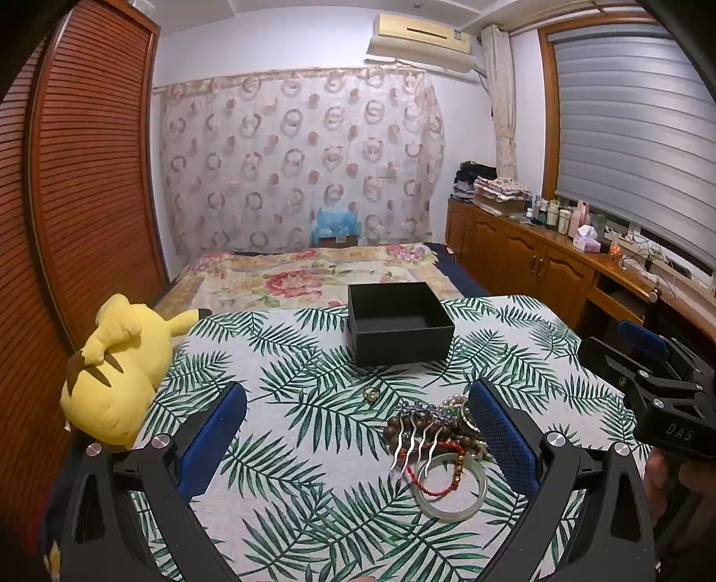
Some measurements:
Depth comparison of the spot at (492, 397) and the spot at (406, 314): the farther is the spot at (406, 314).
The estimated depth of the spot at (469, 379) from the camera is 329 mm.
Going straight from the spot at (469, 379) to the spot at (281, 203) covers 2038 mm.
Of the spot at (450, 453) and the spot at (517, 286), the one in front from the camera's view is the spot at (450, 453).
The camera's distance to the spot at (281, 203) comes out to 2003 mm.
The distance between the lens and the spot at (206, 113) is 1501 mm.
